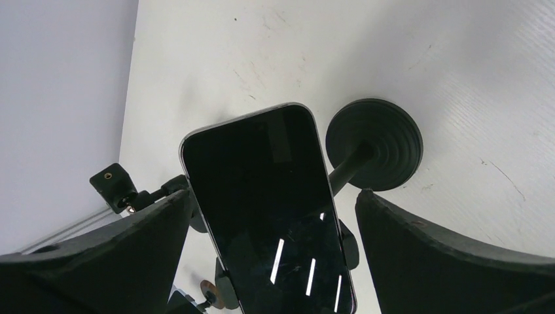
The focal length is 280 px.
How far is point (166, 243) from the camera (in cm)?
11.2
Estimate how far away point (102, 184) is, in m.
0.319
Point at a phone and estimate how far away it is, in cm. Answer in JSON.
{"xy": [253, 163], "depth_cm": 14.3}
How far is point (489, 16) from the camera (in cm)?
23.1
